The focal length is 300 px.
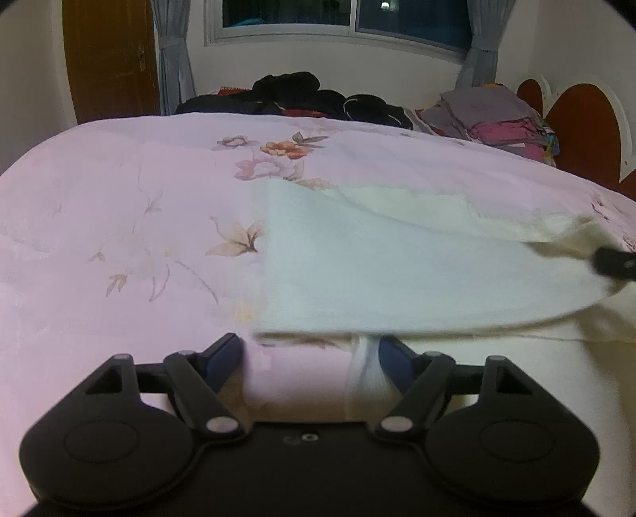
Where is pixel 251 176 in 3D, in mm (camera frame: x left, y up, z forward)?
(56, 89, 268)

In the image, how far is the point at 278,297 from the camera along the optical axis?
0.166 meters

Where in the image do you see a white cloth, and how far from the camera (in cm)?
(397,270), 18.3 cm

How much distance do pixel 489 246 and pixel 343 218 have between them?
0.128m

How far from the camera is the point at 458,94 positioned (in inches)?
51.01

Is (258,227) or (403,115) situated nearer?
(258,227)

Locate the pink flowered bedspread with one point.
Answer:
(119,207)

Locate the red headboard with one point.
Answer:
[584,135]

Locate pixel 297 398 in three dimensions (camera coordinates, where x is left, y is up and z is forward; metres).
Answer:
(0.006, -0.061, 0.132)

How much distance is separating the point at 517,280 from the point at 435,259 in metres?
0.078

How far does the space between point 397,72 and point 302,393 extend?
1903mm

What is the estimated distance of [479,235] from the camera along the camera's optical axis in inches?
9.08

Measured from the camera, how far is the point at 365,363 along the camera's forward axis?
5.64 inches

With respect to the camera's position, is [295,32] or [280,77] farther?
[295,32]

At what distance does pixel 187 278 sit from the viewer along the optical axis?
180 millimetres

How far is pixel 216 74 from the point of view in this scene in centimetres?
146.5

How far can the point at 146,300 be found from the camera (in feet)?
0.540

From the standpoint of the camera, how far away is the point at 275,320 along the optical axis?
0.156 metres

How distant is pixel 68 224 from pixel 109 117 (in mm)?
2106

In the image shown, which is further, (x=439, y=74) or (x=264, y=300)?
(x=439, y=74)
